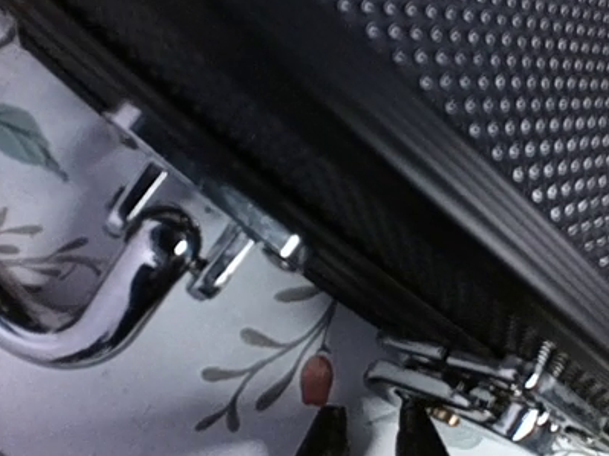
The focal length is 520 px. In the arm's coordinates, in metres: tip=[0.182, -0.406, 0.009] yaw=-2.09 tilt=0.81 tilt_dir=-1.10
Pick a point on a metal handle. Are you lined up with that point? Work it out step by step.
Metal handle: pixel (164, 240)
Going straight down, the gripper lands at: (372, 426)
Error right in the image ≈ -0.041 m
Error up in the image ≈ 0.035 m
Image right, in the arm's axes = (cos(yaw), sin(yaw)) = (cos(-2.09), sin(-2.09)) = (-0.496, -0.868)
Image up, in the arm's axes = (-sin(yaw), cos(yaw)) = (0.868, -0.496)
Move = error right × image right + error up × image up = -0.041 × (-0.496, -0.868) + 0.035 × (0.868, -0.496) = (0.051, 0.018) m
Target = tip + move = (0.182, -0.406) + (0.051, 0.018) = (0.233, -0.388) m
Length of the move = √(0.051² + 0.018²) = 0.054 m
Lined up (within 0.02 m)? 0.054 ≥ 0.02, so no
